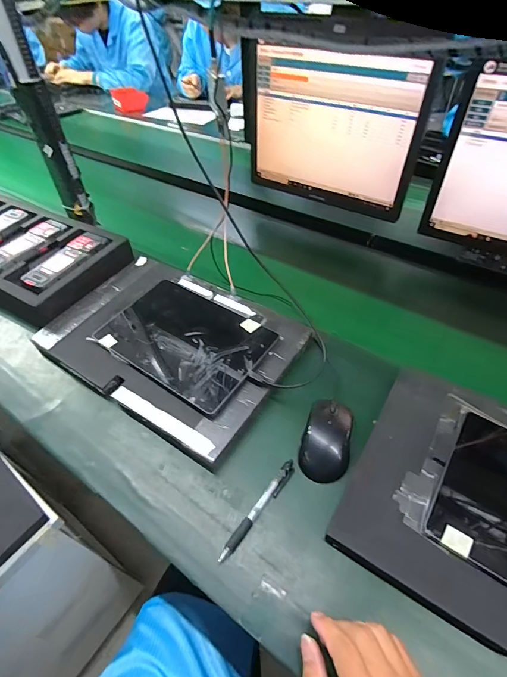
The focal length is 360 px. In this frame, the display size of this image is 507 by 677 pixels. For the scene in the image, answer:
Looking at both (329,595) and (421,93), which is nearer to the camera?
(329,595)

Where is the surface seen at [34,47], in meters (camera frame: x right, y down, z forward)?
(-1.233, -1.636, 2.013)

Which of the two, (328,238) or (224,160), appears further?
(224,160)

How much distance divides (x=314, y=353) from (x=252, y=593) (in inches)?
12.70

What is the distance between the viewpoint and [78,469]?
1.501 ft

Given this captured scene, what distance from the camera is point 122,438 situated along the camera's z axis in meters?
0.485

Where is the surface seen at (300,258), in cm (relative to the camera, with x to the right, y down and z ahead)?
(11.6, -19.6, 87.4)

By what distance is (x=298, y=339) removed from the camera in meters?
0.552

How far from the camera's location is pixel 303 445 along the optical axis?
0.453 metres

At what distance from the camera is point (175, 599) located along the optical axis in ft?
1.798

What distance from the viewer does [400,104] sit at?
2.009 feet

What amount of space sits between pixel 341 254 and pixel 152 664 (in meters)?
0.794

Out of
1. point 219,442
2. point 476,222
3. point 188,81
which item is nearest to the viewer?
point 219,442

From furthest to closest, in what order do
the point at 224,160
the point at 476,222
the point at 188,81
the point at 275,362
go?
the point at 188,81 > the point at 224,160 > the point at 476,222 > the point at 275,362

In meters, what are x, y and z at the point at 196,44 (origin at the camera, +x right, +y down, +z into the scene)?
(-0.232, -1.187, 1.443)

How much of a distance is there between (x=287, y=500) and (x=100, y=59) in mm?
2205

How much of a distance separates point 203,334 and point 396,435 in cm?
30.5

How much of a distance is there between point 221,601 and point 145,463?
17.8cm

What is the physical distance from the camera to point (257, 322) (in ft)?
1.842

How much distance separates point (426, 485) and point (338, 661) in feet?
0.642

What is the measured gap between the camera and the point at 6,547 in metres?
0.493

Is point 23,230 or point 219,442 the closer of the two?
point 219,442

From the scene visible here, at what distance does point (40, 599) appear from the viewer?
58.6 cm
